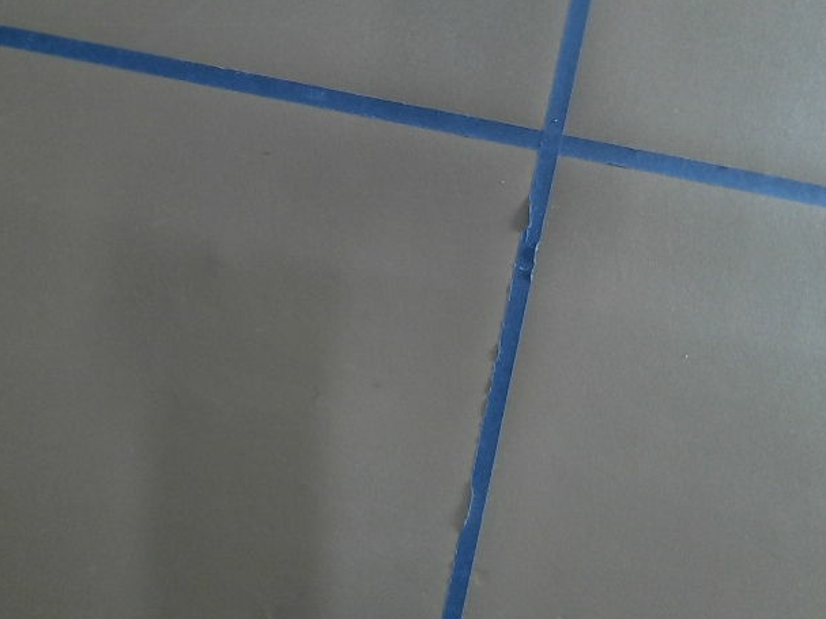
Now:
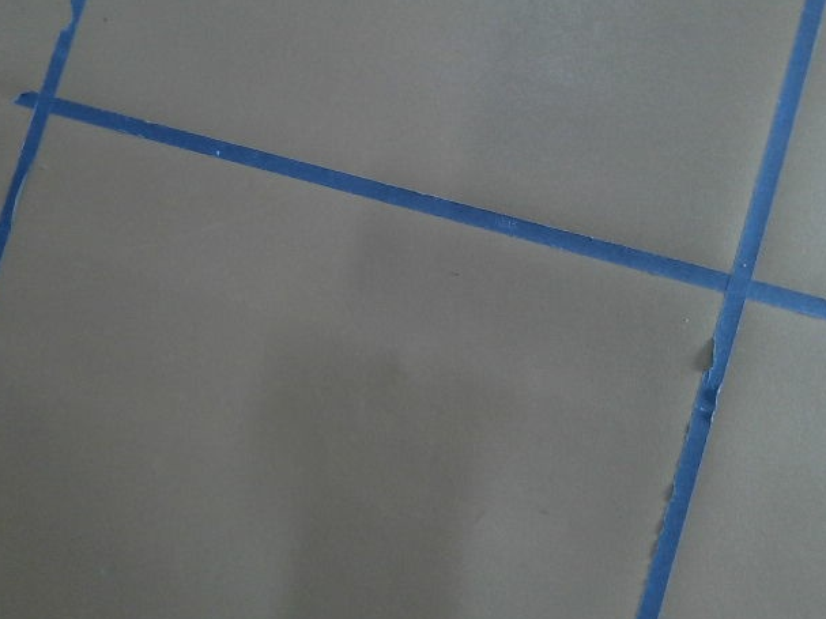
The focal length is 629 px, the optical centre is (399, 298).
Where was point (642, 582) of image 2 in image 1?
[476, 440]
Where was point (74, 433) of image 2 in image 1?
out of view
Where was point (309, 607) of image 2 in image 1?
[154, 507]
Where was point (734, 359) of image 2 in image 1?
[549, 217]
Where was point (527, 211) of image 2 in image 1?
[335, 80]
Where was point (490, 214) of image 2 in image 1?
[297, 85]
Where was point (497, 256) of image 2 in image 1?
[308, 131]
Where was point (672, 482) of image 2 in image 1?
[498, 342]
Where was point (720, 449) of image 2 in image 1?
[541, 306]
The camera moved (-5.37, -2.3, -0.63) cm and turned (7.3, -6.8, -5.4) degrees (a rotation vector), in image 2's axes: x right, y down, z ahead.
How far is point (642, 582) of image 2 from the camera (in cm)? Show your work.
In image 1: (476, 440)
Lens distortion: small
Corrected for the turn = (476, 440) rotated by (-7.3, 6.8, 5.4) degrees = (539, 542)
Parallax in x = 539 - 642 = -103 px
Pixels from centre = 539 - 399 = 140 px
Depth = (focal length * move right - pixels from centre * move ahead) / parallax = (629 * (-5.37) - 140 * (-0.63)) / (-103) = (-3377.73 - (-88.2)) / (-103) = -3289.53 / (-103) = 31.9 cm
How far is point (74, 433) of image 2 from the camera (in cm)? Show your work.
In image 1: out of view, so can't triangulate
Estimated depth ~ 35.7 cm
